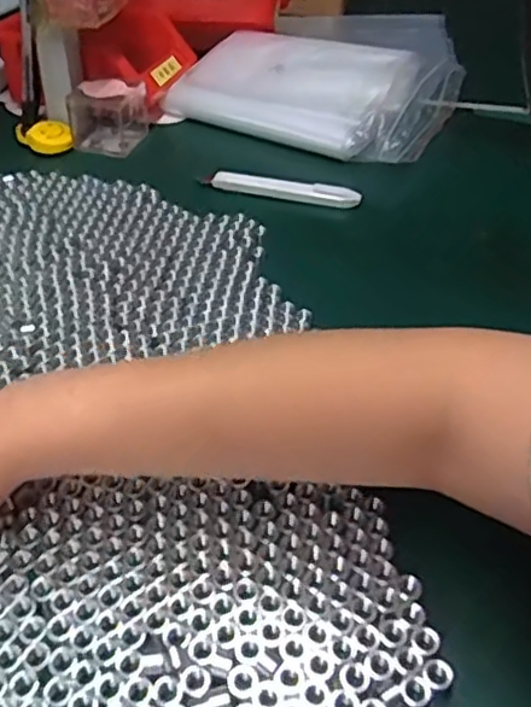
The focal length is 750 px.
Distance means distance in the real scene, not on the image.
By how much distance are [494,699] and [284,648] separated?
0.09m

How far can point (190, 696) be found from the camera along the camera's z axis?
326mm

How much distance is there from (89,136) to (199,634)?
50.4cm

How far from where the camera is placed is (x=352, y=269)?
2.039 feet

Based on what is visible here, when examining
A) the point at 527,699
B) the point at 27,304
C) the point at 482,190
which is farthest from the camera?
the point at 482,190

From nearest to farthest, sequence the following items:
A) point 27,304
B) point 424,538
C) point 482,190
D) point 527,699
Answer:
1. point 527,699
2. point 424,538
3. point 27,304
4. point 482,190

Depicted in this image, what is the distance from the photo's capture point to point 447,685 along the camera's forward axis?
0.33m

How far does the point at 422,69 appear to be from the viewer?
0.71 meters

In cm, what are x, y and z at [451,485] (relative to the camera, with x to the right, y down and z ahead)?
(8.0, 5.5, 33.7)

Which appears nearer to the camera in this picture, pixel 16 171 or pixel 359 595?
pixel 359 595

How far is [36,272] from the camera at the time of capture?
0.53 meters

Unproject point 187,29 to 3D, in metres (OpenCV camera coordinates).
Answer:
(-0.086, -0.358, 0.780)

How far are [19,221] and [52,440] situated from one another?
300 millimetres

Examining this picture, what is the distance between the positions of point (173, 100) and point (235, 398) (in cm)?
48.3

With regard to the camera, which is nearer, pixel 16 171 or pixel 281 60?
pixel 16 171

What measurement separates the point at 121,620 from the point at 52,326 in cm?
20.8

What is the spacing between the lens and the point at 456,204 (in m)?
0.62

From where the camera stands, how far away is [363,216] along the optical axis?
60.5 cm

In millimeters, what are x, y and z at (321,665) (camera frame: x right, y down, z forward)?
(23, 127, 334)

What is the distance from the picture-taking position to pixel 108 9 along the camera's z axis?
0.60m

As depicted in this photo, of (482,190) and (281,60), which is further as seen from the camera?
(281,60)

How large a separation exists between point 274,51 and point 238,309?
1.220 feet

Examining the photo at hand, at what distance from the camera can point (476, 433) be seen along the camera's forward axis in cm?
32.1
